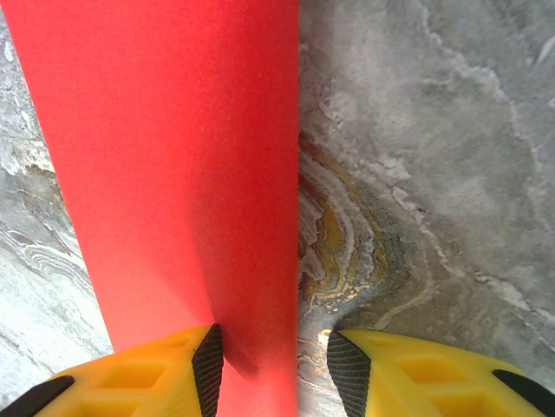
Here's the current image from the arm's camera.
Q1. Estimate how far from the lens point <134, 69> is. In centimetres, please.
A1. Approx. 7.5 centimetres.

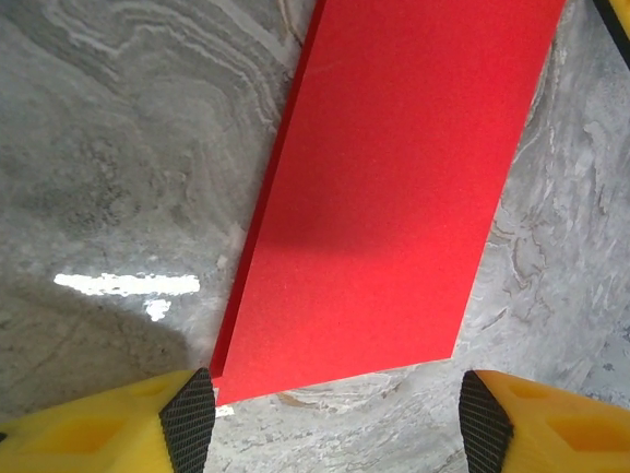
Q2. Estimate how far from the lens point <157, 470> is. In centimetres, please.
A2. Approx. 6.9 centimetres.

